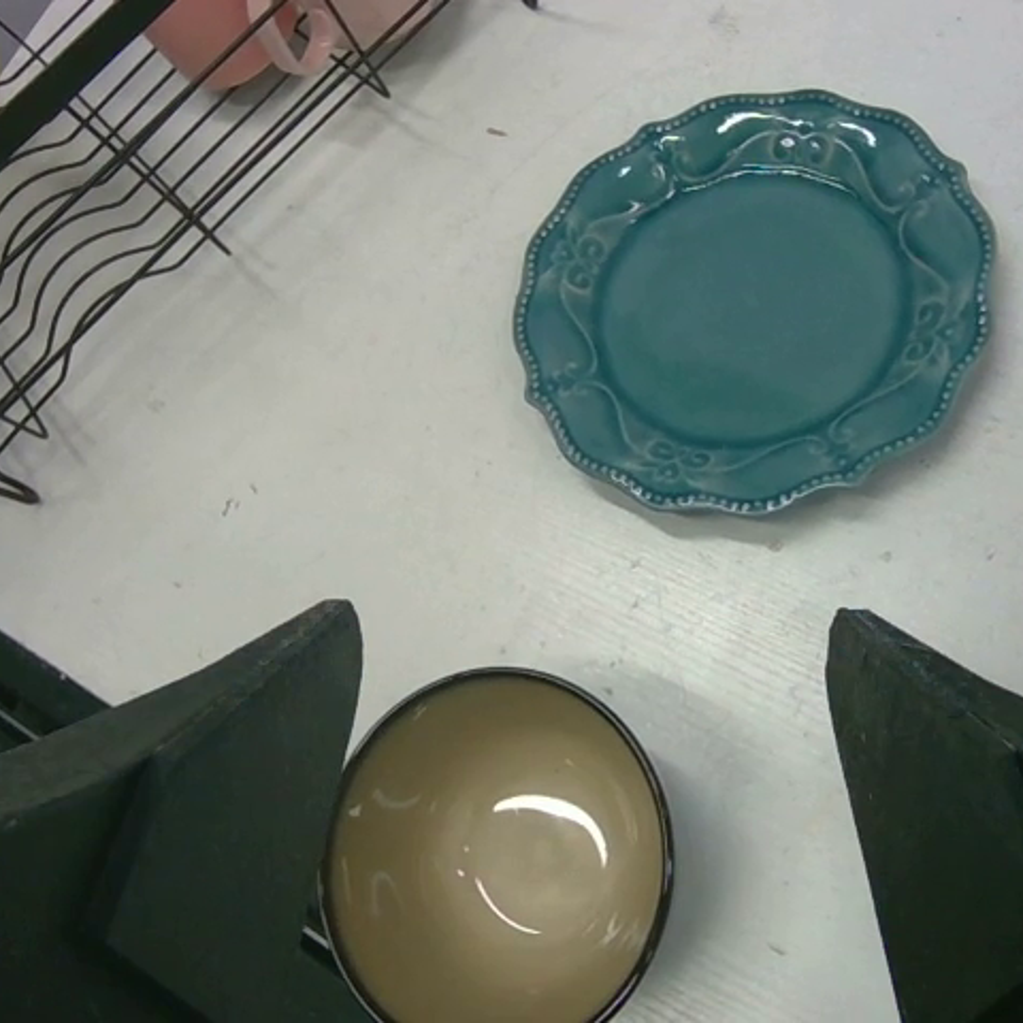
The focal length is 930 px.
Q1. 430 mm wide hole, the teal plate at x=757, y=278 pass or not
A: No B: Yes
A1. B

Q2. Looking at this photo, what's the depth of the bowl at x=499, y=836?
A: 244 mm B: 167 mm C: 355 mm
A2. C

